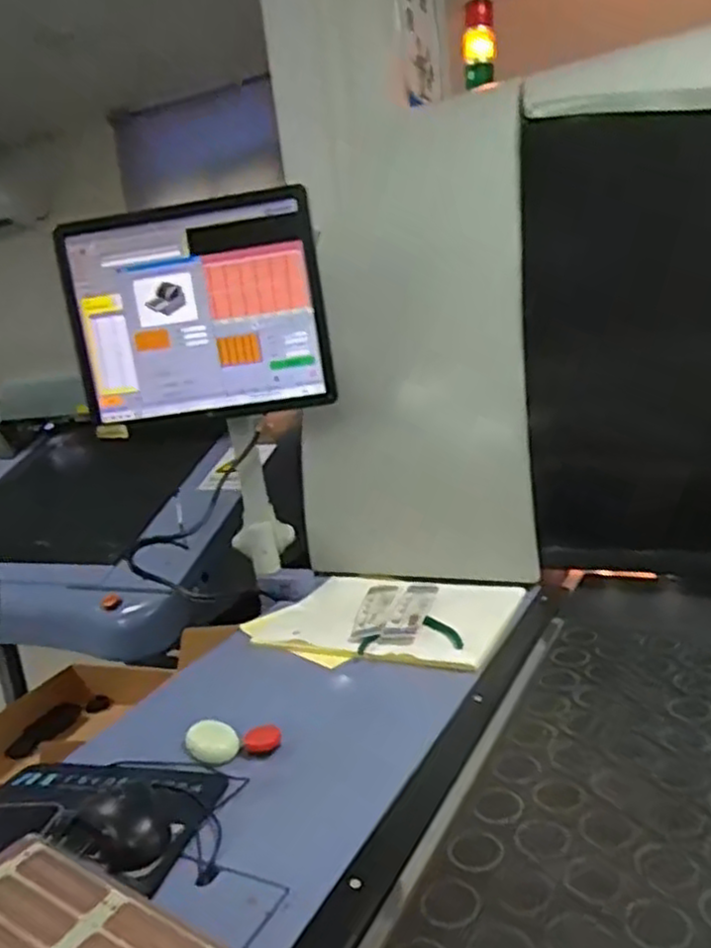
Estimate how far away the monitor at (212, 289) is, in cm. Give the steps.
Opposite edges: (73, 337), (323, 295)
True span ≈ 37.6 cm
Apparent span = √((323 - 73)² + (337 - 295)²) = 254 px
Focal length ≈ 750 px
Distance = focal length × true span / apparent span = 750 × 37.6 / 254 = 111.0 cm
